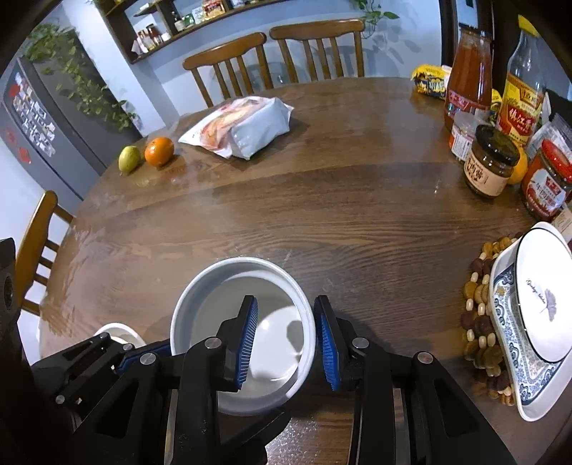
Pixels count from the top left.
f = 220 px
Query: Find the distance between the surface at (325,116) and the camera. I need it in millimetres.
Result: about 301mm
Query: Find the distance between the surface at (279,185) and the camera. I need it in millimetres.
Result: about 244mm
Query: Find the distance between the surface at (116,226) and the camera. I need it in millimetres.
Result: about 308mm
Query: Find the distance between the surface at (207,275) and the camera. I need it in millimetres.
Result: about 118mm
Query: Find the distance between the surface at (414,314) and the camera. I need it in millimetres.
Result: about 144mm
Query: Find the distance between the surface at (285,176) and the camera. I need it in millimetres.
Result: about 250mm
